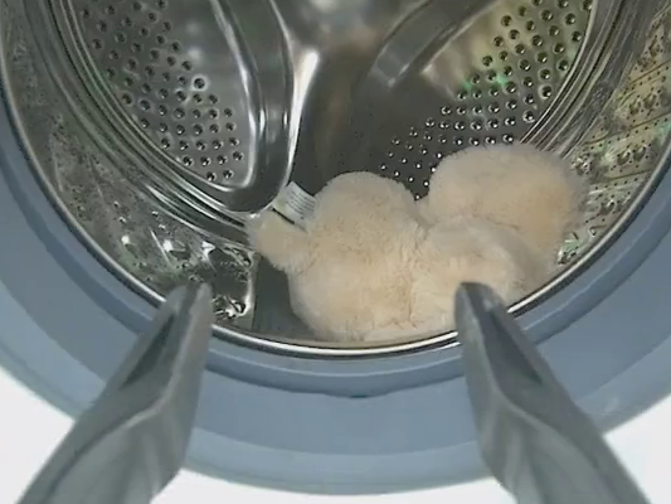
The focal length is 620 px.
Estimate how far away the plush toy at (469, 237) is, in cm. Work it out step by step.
Physical size ≈ 21.3 cm
Opposite edges: (286, 274), (574, 217)
Apparent size = √((574 − 286)² + (274 − 217)²) = 294 px
Depth = focal length × physical size / apparent size = 620 × 21.3 / 294 = 44.9 cm
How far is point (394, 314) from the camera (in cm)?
44.9
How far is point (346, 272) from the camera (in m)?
0.452
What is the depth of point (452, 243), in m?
0.443
